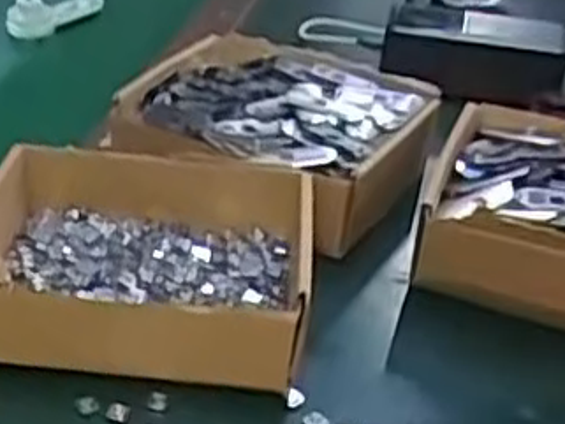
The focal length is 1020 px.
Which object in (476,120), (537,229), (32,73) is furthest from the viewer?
(32,73)

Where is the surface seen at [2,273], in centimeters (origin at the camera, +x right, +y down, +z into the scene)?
(-14.6, 3.2, 52.1)

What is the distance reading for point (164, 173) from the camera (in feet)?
1.852

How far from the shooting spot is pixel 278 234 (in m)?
0.584

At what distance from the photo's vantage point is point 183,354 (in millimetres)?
472

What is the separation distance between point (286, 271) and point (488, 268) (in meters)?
0.104

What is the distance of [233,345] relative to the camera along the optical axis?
1.538ft

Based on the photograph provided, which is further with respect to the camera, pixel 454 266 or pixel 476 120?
pixel 476 120

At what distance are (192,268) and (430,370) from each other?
131mm

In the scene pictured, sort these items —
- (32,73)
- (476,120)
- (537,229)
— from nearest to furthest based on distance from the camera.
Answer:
(537,229) → (476,120) → (32,73)

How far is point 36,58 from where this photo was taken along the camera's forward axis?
0.843 m

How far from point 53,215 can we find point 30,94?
325 mm

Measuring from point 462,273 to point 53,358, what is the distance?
218 mm

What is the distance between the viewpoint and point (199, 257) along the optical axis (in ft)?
1.839

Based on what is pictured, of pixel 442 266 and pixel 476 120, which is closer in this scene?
pixel 442 266

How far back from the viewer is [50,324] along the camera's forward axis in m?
0.459

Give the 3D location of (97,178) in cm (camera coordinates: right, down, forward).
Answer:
(-10.3, -1.9, 56.7)

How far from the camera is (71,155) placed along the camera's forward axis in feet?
1.811

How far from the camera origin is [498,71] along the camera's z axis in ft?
2.421

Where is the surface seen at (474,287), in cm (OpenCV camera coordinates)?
(10.0, 4.0, 55.6)

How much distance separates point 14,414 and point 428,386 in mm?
201

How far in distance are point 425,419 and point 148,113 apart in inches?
9.95
